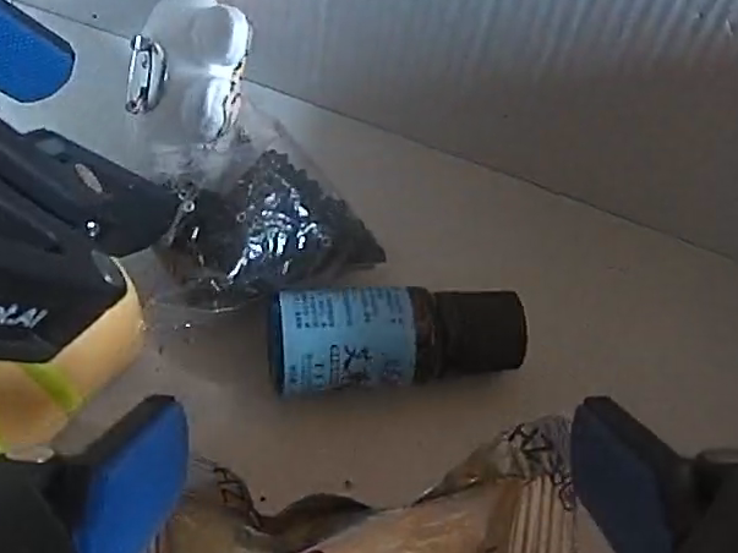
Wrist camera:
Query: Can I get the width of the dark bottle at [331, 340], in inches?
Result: 1 in
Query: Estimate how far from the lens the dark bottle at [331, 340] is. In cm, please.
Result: 21 cm
